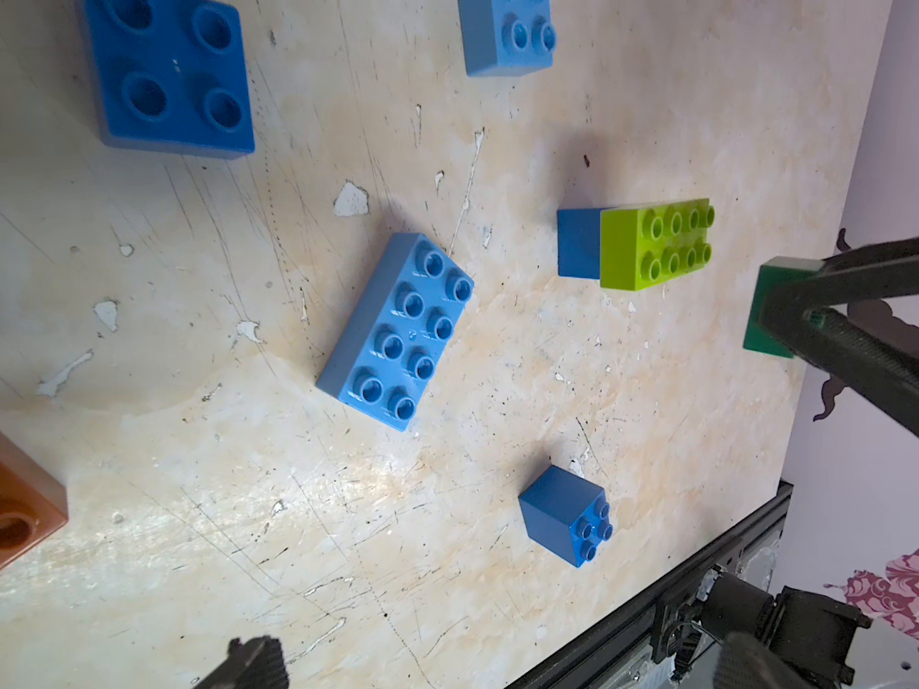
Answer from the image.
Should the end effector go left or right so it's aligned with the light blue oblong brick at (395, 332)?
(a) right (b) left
(b)

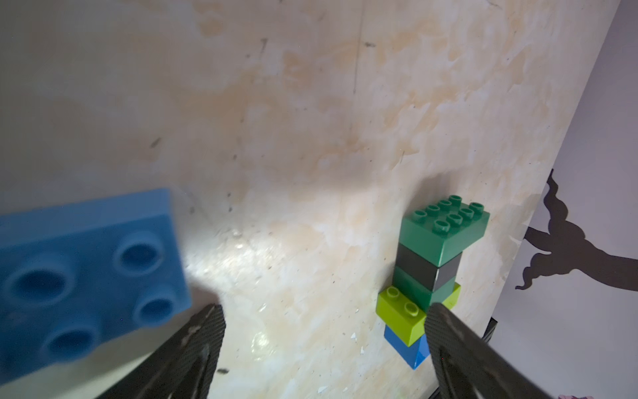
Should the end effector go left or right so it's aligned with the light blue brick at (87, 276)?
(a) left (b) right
(a)

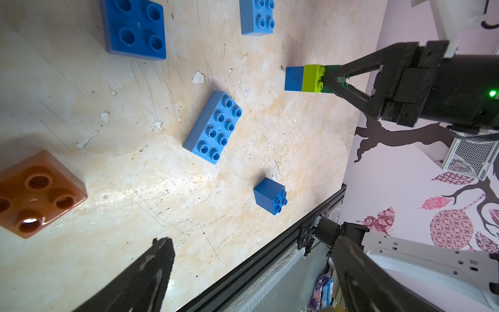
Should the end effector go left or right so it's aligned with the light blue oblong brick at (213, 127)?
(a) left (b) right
(a)

